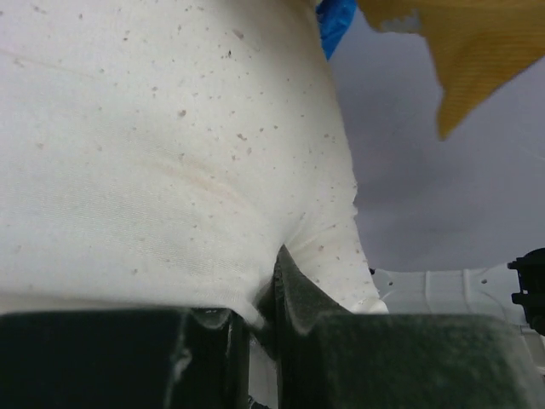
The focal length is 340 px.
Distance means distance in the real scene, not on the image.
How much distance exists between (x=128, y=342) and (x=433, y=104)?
714mm

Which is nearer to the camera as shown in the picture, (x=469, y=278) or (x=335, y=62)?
(x=469, y=278)

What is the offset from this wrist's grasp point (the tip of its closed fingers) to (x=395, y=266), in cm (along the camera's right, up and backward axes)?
(32.5, -13.0, -68.2)

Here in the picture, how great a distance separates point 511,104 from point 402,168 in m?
0.217

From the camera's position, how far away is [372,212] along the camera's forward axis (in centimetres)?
79.4

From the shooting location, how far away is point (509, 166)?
1.983 feet

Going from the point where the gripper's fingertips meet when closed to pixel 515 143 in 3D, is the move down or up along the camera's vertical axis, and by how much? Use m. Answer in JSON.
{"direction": "up", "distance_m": 0.131}

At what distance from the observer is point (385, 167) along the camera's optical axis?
727 millimetres

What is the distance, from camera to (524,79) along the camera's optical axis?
54.2 cm

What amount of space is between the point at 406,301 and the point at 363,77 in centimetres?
43.8

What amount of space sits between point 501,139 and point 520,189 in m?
0.105

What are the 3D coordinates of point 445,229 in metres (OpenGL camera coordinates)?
(0.392, -0.050, -0.725)

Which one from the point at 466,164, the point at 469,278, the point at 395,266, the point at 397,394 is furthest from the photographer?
the point at 395,266

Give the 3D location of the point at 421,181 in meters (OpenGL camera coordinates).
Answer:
(0.330, 0.054, -0.704)

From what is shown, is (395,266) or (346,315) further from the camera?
(395,266)

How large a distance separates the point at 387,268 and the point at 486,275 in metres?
0.422

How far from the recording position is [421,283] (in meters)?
0.473

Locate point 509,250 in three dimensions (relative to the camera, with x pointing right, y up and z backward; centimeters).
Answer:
(50.2, -9.1, -68.0)

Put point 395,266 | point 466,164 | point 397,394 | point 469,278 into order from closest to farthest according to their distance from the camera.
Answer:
point 397,394 → point 469,278 → point 466,164 → point 395,266

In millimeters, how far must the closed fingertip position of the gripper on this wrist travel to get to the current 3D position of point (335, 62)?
630

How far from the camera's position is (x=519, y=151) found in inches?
23.07

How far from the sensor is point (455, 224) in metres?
0.710

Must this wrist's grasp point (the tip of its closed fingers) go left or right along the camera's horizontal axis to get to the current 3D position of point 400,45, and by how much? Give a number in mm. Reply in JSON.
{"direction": "right", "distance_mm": 250}

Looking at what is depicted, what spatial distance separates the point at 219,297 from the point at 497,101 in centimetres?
67.3

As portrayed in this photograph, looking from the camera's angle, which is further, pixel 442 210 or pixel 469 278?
pixel 442 210

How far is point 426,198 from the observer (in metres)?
0.717

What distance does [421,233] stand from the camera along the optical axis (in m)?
0.759
